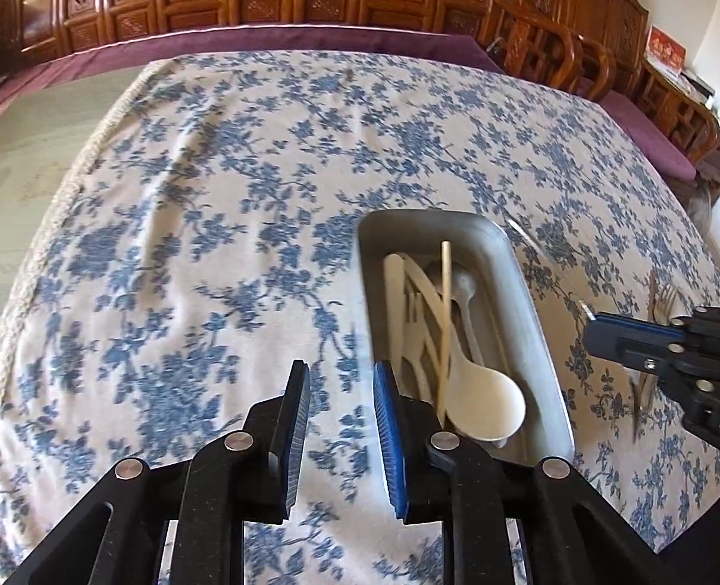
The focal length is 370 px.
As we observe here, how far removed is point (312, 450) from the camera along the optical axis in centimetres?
21.9

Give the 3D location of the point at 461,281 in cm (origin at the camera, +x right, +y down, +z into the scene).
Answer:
(8.6, -0.9, 30.2)

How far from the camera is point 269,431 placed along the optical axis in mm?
89

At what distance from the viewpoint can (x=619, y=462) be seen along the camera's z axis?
231mm

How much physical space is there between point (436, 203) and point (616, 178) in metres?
0.37

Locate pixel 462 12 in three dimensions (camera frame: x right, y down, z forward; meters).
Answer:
(0.376, -0.981, 0.977)

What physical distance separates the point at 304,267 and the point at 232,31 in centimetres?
103.9

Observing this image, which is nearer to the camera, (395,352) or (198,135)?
(395,352)

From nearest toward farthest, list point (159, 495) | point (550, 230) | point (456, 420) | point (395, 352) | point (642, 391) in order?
point (159, 495) → point (456, 420) → point (395, 352) → point (642, 391) → point (550, 230)

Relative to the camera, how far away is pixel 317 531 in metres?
0.19

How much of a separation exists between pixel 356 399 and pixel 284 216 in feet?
0.58

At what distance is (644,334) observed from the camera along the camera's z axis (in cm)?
12.9

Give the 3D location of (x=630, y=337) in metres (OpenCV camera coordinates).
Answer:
(0.124, 0.021, 0.134)

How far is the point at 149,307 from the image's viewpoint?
25.5 cm

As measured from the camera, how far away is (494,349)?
276mm

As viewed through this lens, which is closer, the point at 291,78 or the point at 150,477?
the point at 150,477

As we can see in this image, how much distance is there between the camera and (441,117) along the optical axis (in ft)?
1.52

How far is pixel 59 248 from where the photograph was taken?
26.9 centimetres

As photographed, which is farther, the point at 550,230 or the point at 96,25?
the point at 96,25

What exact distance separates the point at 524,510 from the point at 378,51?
3.471ft

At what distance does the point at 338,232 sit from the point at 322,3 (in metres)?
1.10

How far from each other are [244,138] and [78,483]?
38.3cm

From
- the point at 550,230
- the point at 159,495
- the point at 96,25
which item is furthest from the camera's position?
the point at 96,25
